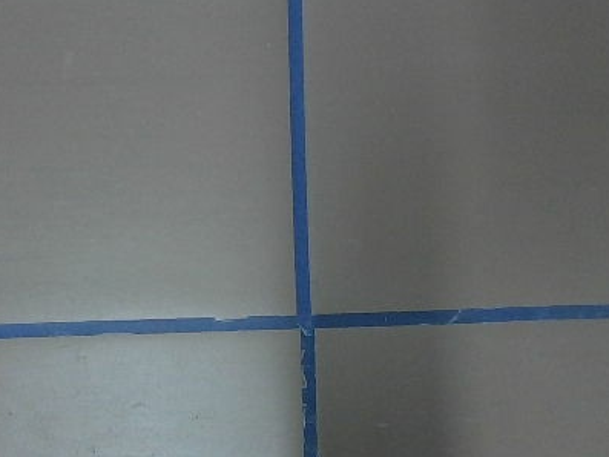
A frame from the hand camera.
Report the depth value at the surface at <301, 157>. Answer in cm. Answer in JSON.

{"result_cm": 50}

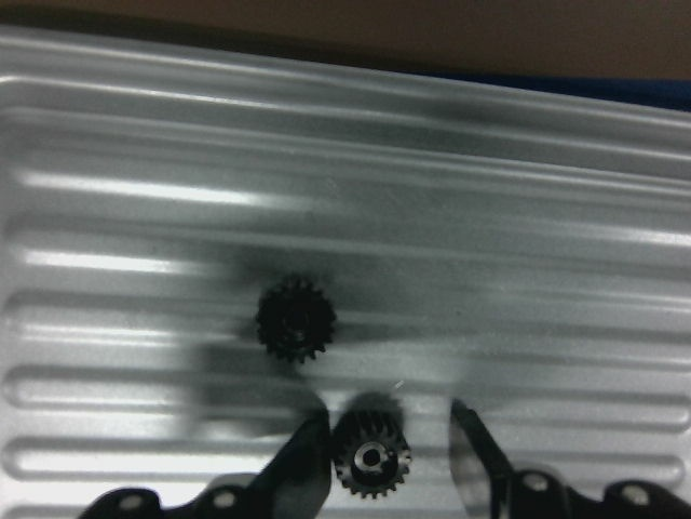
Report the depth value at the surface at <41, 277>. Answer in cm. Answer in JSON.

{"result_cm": 13}

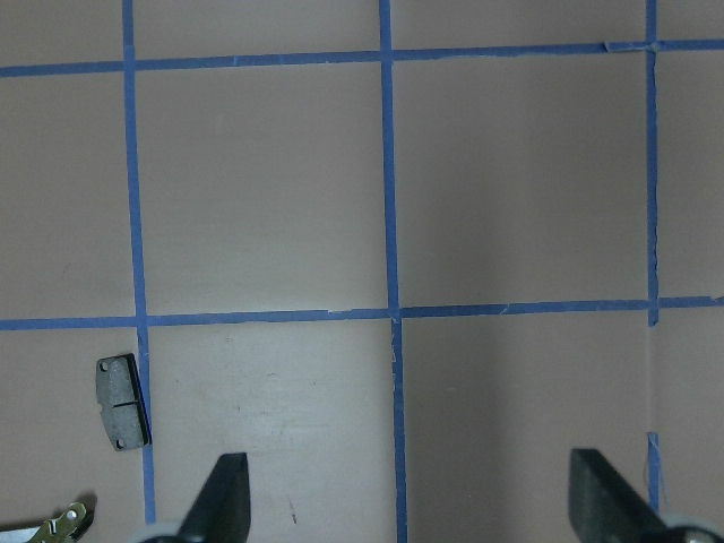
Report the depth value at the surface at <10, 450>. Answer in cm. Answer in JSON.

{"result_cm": 50}

